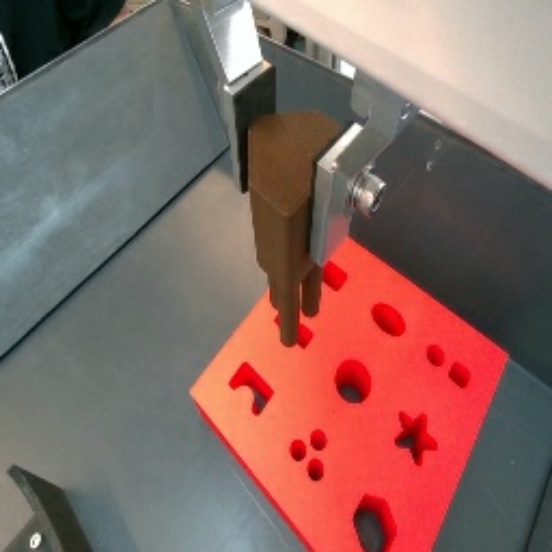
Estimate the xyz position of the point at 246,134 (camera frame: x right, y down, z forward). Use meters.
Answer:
(-0.009, -0.043, 0.137)

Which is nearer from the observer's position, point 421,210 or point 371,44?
point 371,44

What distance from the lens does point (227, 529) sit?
0.325m

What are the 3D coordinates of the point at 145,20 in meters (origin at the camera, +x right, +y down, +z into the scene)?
(-0.193, -0.297, 0.517)

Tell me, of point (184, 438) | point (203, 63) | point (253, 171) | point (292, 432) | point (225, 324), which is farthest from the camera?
point (203, 63)

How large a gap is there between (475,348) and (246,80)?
0.321m

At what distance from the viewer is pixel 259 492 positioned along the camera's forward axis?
0.338 m

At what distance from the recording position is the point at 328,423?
12.40 inches

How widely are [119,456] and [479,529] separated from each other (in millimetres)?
364

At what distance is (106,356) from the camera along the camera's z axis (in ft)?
1.387

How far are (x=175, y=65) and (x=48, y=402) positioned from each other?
1.355 feet

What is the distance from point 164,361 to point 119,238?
0.178 meters

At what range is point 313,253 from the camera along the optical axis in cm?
13.3

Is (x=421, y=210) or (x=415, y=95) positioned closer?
(x=415, y=95)

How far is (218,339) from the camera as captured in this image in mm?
422

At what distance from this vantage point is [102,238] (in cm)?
49.0

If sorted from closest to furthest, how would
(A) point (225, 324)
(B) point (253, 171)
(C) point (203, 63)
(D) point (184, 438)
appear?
(B) point (253, 171) → (D) point (184, 438) → (A) point (225, 324) → (C) point (203, 63)

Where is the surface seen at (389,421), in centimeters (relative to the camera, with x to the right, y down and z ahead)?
(11.1, 10.2, 31.1)

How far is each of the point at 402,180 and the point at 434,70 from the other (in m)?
0.353

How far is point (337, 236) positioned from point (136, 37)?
1.702 ft

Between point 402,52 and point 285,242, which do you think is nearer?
point 402,52

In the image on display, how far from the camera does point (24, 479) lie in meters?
0.296

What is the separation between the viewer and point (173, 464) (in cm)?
35.7
